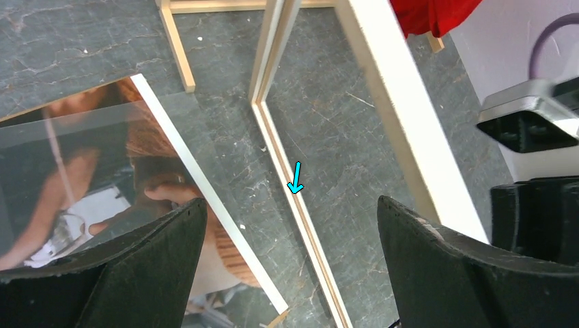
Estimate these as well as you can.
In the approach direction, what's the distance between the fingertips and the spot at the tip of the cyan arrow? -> 17.8 centimeters.
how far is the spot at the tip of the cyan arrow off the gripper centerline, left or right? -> Right by 0.3 centimeters.
